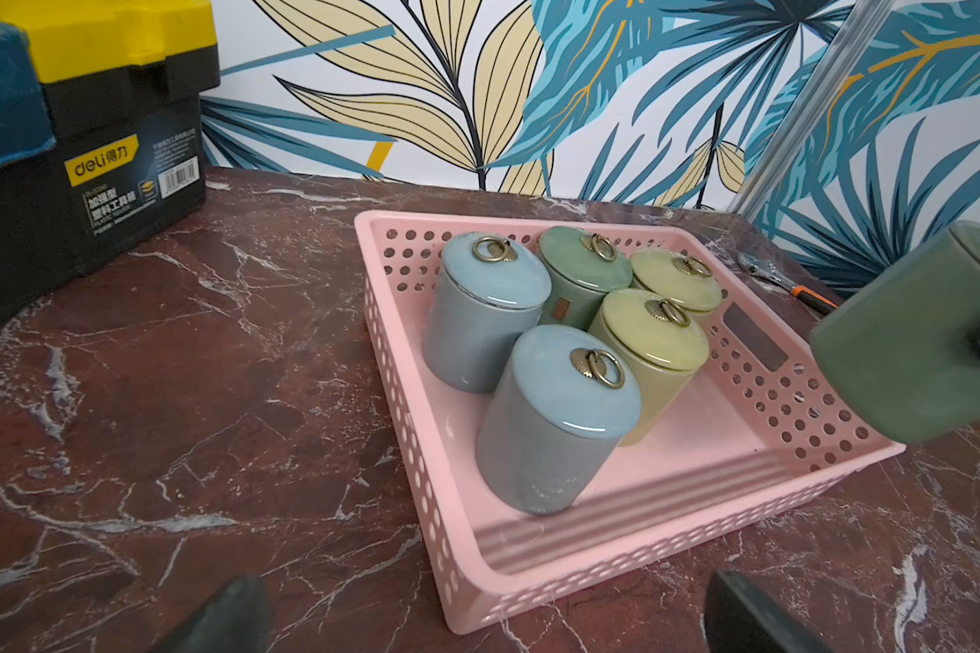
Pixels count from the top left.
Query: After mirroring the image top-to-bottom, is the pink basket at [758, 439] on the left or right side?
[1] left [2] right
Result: 2
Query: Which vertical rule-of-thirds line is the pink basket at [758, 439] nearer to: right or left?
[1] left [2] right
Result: 2
